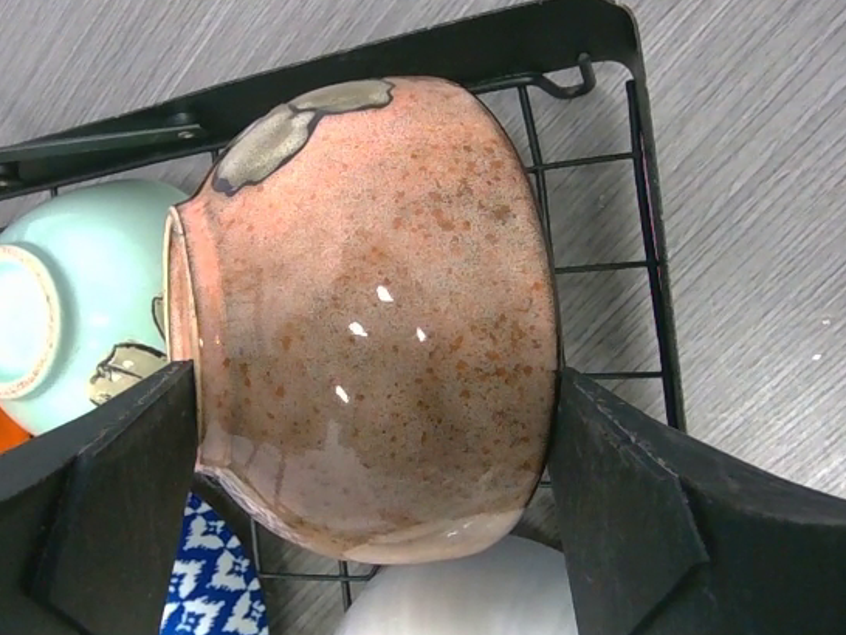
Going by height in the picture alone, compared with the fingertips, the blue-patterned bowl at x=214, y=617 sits lower.
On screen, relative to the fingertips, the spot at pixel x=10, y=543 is lower.
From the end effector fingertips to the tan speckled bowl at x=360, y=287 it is 3.2 cm.
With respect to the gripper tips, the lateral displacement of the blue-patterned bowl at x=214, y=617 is 5.8 cm to the left.
